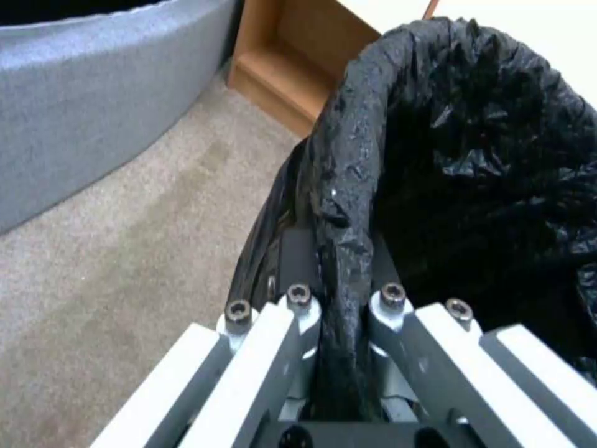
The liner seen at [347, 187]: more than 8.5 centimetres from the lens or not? Yes.
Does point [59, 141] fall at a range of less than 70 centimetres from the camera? Yes.
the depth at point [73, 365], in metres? Somewhere near 0.349 metres.
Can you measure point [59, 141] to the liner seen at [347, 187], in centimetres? I get 43.4 centimetres.
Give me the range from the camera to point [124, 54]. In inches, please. Roughly 16.5 inches.
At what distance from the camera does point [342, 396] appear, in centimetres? It's about 9.1 centimetres away.
